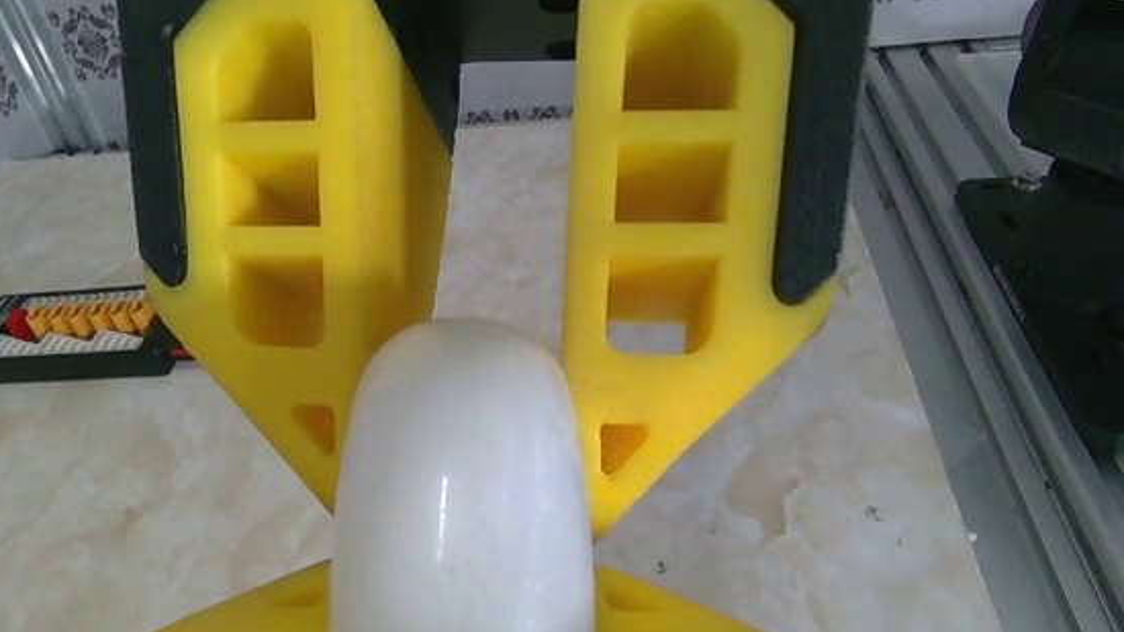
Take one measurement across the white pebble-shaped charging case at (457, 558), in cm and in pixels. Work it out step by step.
Real size ≈ 2.0 cm
Endpoints: (332, 558), (591, 558)
Apparent size = 591 - 332 = 259 px
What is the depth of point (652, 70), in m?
0.08
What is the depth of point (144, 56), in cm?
8.5
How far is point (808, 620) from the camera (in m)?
0.29
